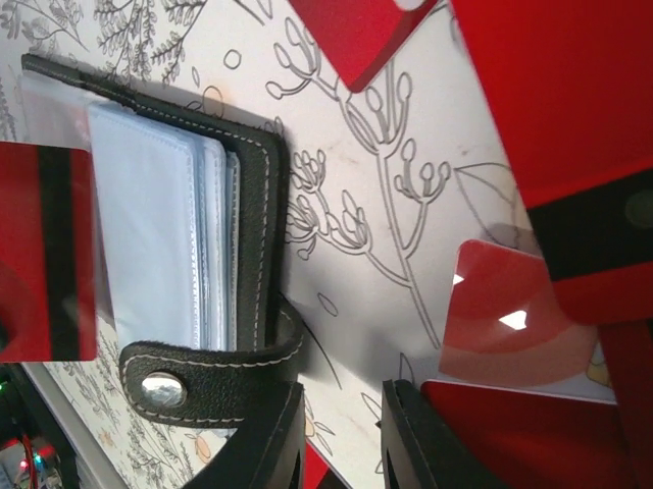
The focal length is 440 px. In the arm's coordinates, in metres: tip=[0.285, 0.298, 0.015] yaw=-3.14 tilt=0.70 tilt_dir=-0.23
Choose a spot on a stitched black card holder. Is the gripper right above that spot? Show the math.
Stitched black card holder: pixel (225, 379)
Where the gripper would land: (370, 388)
Error right in the picture ≈ -0.018 m
Error up in the picture ≈ 0.007 m
Picture right, in the arm's axes = (cos(yaw), sin(yaw)) = (cos(-3.14), sin(-3.14)) = (-1.000, -0.002)
Picture up, in the arm's axes = (-sin(yaw), cos(yaw)) = (0.002, -1.000)
Move = error right × picture right + error up × picture up = -0.018 × (-1.000, -0.002) + 0.007 × (0.002, -1.000) = (0.018, -0.007) m
Target = tip + move = (0.285, 0.298) + (0.018, -0.007) = (0.303, 0.291) m
Length of the move = √(0.018² + (-0.007)²) = 0.019 m
Lined up (within 0.02 m)? 0.019 < 0.02, so yes
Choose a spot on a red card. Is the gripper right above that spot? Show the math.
Red card: pixel (3, 191)
Where the gripper would land: (370, 388)
Error right in the picture ≈ -0.135 m
Error up in the picture ≈ 0.037 m
Picture right, in the arm's axes = (cos(yaw), sin(yaw)) = (cos(-3.14), sin(-3.14)) = (-1.000, -0.002)
Picture up, in the arm's axes = (-sin(yaw), cos(yaw)) = (0.002, -1.000)
Move = error right × picture right + error up × picture up = -0.135 × (-1.000, -0.002) + 0.037 × (0.002, -1.000) = (0.135, -0.037) m
Target = tip + move = (0.285, 0.298) + (0.135, -0.037) = (0.420, 0.261) m
Length of the move = √(0.135² + (-0.037)²) = 0.140 m
Lined up (within 0.02 m)? 0.140 ≥ 0.02, so no
